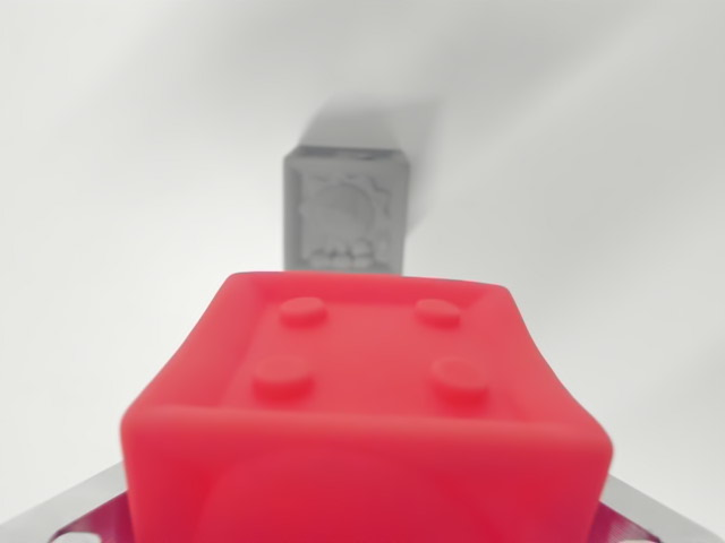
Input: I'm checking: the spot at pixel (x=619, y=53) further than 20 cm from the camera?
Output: yes
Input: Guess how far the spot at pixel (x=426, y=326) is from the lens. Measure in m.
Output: ~0.091 m
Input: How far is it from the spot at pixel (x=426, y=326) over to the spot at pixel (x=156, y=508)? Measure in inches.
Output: ~1.8 in
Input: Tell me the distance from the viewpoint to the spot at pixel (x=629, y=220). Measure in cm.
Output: ~30.4 cm
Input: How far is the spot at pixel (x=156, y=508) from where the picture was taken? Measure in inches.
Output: ~2.8 in
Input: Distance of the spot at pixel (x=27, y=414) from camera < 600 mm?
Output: yes
